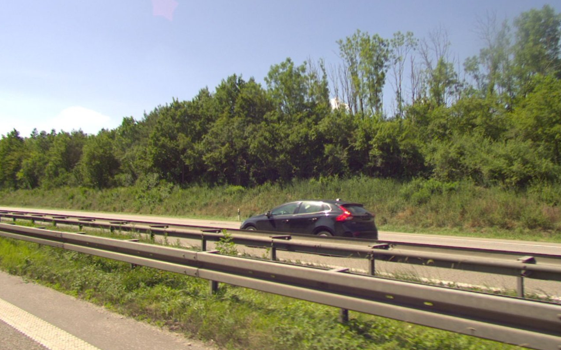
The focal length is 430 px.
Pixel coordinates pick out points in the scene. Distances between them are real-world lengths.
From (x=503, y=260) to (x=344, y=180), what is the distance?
31.4 metres

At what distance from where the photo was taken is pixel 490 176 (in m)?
26.7

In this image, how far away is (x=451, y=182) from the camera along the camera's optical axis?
100 feet

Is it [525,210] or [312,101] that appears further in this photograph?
[312,101]

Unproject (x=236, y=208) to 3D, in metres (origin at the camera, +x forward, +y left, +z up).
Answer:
(39.38, 4.03, -2.93)

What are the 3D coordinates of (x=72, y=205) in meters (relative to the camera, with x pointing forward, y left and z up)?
(62.33, 29.75, -4.26)

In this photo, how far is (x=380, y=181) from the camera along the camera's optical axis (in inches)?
1286

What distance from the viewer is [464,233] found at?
8962 millimetres

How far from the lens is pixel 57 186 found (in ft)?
254

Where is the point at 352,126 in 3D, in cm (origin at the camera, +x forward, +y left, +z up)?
(3731, -618, 404)

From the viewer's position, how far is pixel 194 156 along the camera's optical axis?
157ft

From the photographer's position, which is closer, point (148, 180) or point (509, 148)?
point (509, 148)

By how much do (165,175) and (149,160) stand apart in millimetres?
3375

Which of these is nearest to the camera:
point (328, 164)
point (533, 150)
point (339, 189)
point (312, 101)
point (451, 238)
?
point (451, 238)

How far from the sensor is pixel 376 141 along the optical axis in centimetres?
3195

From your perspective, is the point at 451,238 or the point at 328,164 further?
the point at 328,164

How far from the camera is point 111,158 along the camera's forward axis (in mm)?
63756

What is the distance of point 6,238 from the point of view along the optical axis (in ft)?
32.4

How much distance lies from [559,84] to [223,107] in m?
35.9

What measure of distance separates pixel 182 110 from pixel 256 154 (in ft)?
53.5

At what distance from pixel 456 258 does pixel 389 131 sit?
28.3m

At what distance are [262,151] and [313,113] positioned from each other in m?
10.8

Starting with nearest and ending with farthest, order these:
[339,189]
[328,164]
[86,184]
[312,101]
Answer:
[339,189] < [328,164] < [312,101] < [86,184]
